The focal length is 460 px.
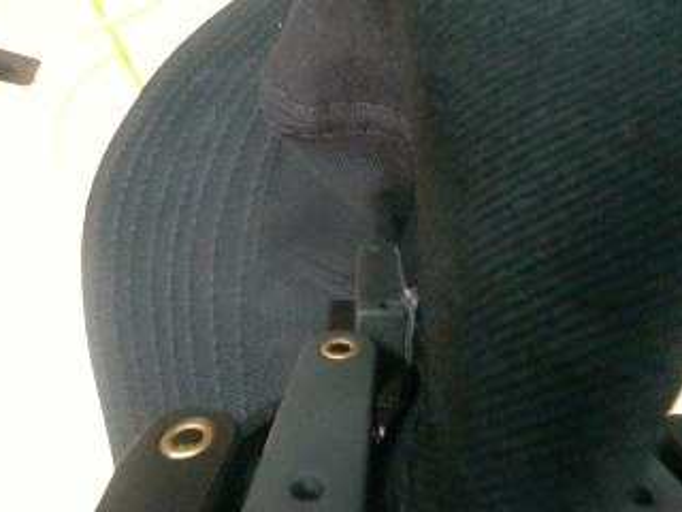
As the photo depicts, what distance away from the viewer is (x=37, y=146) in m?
0.353

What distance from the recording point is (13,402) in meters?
0.307

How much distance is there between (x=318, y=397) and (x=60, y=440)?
311 millimetres

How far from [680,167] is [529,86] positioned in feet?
0.060

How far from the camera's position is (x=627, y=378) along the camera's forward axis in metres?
0.051

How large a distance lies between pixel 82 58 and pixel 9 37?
0.061m

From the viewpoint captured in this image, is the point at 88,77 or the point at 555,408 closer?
the point at 555,408

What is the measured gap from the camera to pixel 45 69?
37.1 centimetres

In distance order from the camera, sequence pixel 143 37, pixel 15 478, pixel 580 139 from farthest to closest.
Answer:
pixel 143 37 → pixel 15 478 → pixel 580 139

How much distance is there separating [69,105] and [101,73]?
36mm

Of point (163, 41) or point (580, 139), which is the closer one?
point (580, 139)

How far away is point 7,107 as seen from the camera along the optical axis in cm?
36.0

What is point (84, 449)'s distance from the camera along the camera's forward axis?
0.996ft

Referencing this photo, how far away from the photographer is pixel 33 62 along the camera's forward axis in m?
0.350

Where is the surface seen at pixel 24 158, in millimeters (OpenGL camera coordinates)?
(-234, 72, -349)

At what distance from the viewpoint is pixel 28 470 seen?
29.9 cm

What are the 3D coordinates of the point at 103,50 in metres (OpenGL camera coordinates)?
(-0.192, 0.167, -0.380)

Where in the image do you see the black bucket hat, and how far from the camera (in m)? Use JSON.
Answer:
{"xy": [587, 214], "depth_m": 0.050}
